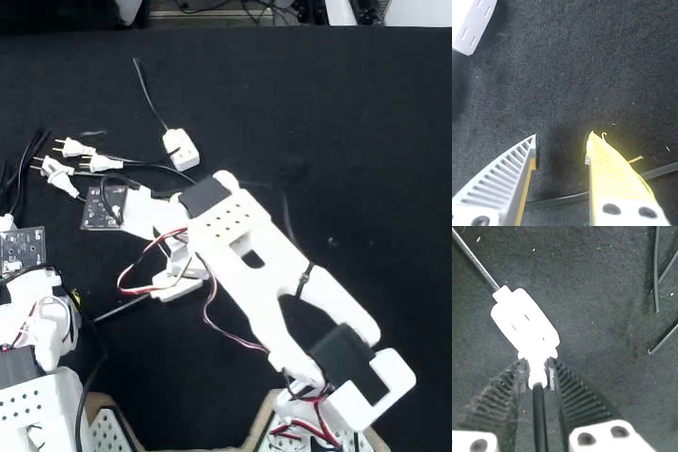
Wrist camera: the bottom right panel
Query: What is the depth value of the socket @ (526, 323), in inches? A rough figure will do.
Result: 6 in
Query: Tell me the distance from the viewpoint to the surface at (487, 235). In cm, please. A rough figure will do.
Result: 14 cm
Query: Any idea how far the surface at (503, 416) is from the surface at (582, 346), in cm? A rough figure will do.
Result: 11 cm
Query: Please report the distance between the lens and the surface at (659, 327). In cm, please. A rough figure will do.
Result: 18 cm
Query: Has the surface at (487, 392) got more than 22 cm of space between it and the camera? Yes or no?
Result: no
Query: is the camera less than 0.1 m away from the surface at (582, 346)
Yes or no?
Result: no
